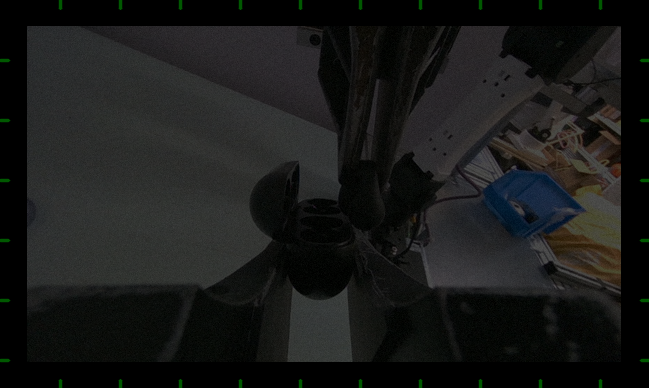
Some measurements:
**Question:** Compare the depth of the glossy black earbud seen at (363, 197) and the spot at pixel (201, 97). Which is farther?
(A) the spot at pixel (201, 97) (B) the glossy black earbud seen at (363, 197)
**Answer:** A

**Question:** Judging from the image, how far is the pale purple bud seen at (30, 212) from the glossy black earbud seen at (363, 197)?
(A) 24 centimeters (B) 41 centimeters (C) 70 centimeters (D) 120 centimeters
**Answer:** B

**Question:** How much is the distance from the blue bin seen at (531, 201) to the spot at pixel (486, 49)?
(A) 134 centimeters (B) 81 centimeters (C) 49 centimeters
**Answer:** C

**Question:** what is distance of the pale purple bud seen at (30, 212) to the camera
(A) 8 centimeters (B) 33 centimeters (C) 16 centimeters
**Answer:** B

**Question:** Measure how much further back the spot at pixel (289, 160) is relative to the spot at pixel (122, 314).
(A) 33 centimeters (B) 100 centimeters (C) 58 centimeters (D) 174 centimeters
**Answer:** C

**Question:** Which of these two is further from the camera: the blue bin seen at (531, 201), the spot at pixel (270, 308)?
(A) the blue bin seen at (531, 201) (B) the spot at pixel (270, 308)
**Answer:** A

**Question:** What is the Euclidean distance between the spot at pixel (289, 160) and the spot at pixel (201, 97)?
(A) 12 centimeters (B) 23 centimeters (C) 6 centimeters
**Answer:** B

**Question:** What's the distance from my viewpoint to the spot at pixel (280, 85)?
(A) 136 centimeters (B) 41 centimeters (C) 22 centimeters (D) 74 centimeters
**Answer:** D

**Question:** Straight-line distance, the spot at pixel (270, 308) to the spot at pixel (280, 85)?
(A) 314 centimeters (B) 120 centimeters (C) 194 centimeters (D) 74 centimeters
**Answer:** D

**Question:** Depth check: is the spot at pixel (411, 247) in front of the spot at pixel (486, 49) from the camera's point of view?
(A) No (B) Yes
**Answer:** B

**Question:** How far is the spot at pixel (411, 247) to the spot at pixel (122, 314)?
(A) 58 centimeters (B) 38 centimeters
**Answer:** A

